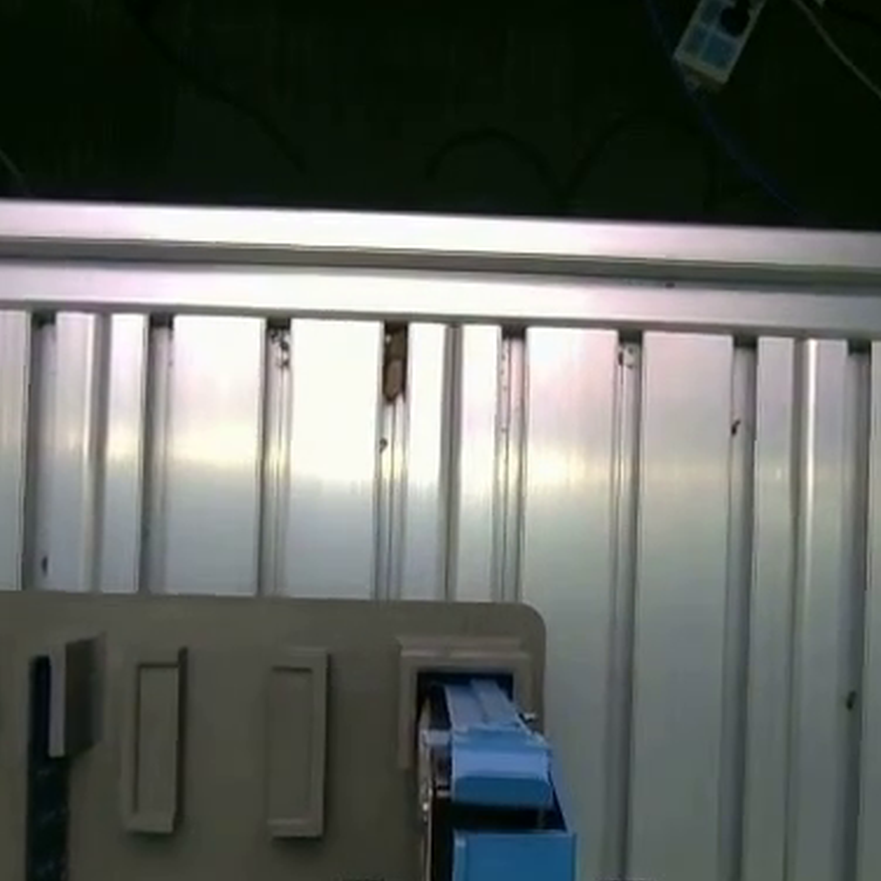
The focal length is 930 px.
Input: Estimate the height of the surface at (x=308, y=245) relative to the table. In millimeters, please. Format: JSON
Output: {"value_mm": 0}
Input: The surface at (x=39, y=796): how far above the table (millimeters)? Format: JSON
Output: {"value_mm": 28}
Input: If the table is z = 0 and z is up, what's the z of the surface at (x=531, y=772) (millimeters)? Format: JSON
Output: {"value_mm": 165}
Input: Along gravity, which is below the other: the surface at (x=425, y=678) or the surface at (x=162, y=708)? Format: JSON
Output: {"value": "surface at (x=162, y=708)"}
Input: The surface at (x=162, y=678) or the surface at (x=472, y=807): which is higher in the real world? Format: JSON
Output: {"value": "surface at (x=472, y=807)"}
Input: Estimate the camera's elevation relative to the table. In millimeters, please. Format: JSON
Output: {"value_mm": 317}
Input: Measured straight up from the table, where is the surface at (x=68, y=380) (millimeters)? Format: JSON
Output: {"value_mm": 0}
